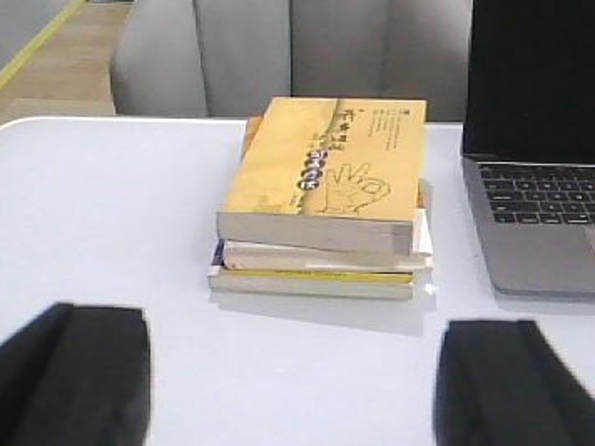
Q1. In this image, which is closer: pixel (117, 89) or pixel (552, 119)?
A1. pixel (552, 119)

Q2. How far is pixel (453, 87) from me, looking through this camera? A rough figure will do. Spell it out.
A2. one hundred one centimetres

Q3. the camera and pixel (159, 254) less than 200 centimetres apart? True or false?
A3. true

